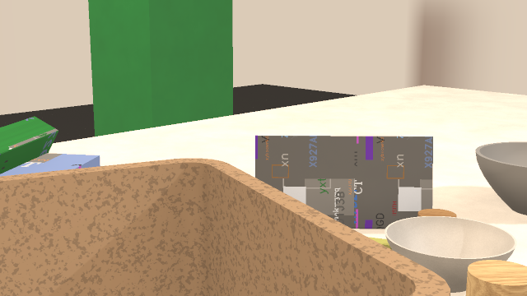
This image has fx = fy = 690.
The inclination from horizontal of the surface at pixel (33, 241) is 90°.
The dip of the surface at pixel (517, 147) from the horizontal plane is 77°.
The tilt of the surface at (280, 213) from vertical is 0°.
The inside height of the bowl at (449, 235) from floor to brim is 2.4 centimetres.
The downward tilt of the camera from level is 12°.
